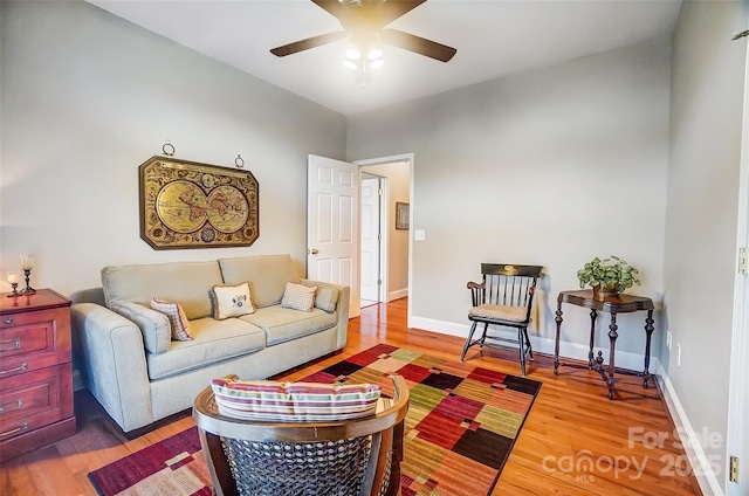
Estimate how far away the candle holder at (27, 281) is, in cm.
209.0
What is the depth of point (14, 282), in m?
2.016
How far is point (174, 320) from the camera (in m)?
2.230
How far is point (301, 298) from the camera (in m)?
3.125
